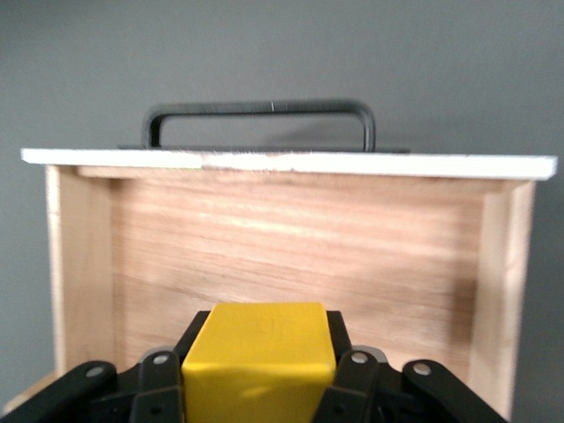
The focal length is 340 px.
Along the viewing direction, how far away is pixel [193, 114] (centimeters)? 25.6cm
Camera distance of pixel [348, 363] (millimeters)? 112mm
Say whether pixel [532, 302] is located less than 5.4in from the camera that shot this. No
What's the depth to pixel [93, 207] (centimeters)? 28.1cm
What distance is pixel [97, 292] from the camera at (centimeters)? 29.1cm
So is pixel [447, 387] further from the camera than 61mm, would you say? Yes
